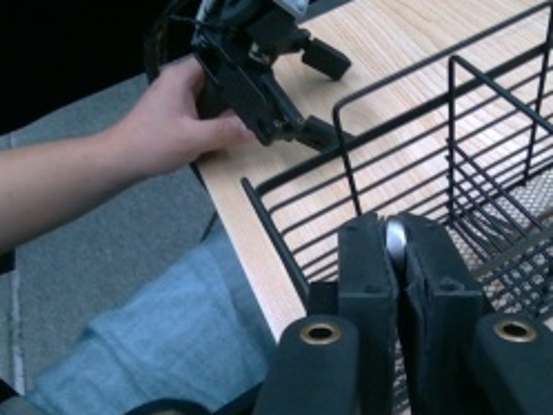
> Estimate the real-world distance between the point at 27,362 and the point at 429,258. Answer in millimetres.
approximately 1292 millimetres
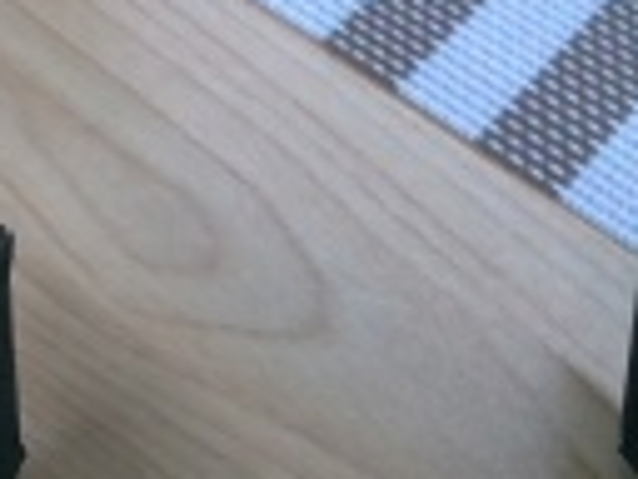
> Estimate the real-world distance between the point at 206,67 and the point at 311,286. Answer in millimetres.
approximately 32 millimetres
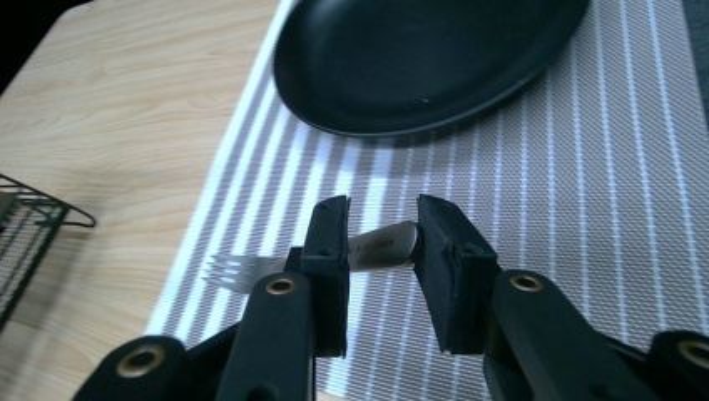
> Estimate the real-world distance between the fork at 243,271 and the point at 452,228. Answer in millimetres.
approximately 177 millimetres
